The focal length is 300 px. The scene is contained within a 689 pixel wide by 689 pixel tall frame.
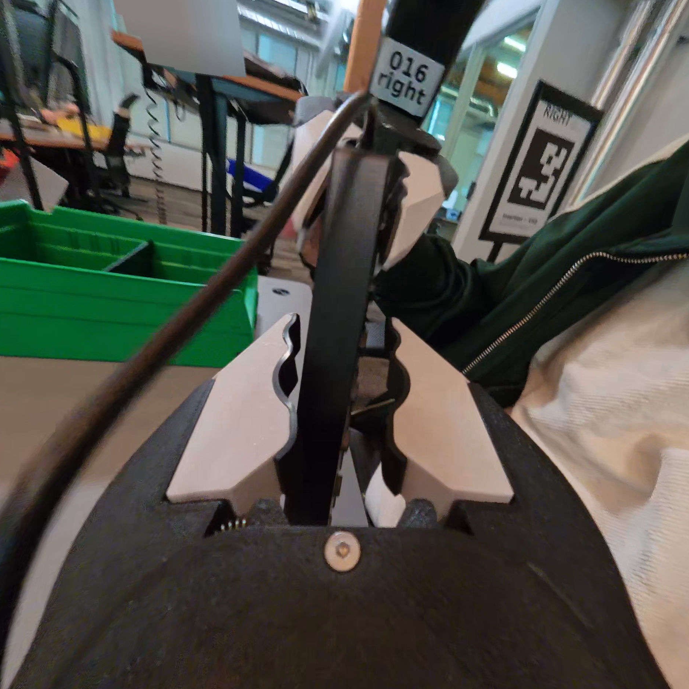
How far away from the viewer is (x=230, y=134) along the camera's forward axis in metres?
4.447

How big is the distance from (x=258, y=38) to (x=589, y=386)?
6.778 metres

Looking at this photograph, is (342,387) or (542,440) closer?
(342,387)

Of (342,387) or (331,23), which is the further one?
(331,23)

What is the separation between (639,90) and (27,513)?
10.697ft

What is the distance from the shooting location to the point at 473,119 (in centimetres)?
371.8

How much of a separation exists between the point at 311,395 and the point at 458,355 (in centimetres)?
25.3

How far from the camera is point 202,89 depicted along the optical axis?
4.181 feet

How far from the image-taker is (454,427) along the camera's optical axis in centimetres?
7.7

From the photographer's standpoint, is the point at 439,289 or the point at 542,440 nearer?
the point at 542,440

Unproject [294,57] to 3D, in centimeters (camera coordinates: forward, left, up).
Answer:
(489.2, 80.2, 462.2)

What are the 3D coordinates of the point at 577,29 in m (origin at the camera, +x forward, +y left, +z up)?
(2.163, -1.686, 2.272)

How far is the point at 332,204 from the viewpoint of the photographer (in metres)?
0.104

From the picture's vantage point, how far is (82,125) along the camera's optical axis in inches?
46.52

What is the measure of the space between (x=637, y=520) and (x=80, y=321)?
447 mm

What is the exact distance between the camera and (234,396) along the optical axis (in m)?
0.087

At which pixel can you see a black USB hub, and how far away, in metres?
(338, 300), 0.106 metres

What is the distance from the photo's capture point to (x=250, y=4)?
4443mm

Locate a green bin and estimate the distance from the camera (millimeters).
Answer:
(108,300), 274 millimeters
